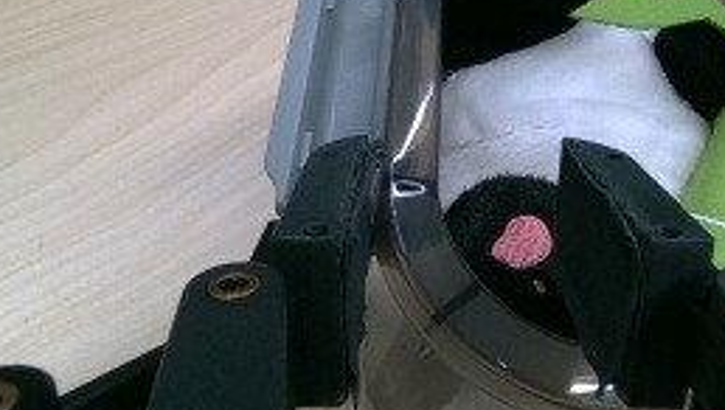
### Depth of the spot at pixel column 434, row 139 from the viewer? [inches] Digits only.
4.3

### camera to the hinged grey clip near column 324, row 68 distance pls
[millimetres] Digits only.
153

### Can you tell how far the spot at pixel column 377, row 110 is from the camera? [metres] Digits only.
0.126

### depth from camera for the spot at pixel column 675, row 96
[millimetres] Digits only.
165

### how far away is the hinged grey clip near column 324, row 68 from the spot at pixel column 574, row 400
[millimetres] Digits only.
99

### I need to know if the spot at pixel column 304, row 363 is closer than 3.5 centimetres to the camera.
No.

